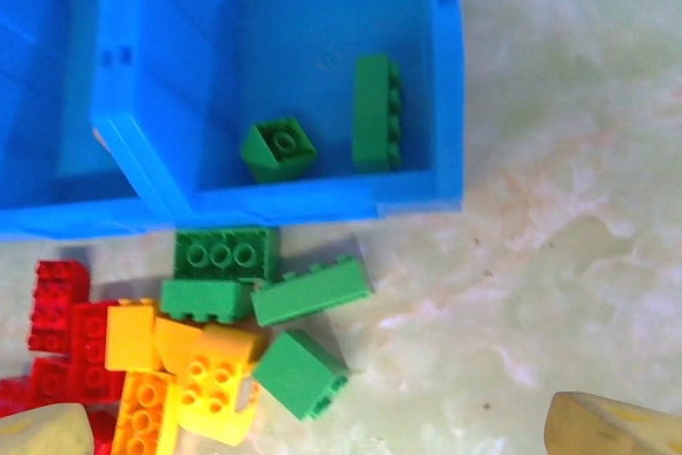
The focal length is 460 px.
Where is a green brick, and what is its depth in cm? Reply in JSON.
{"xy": [332, 287], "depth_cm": 24.8}
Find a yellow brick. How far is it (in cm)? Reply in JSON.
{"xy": [144, 446], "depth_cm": 27.9}
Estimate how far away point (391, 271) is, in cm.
27.2
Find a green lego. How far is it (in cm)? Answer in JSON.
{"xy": [377, 131], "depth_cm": 25.1}
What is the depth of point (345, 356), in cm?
27.2
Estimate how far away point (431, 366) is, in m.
0.258
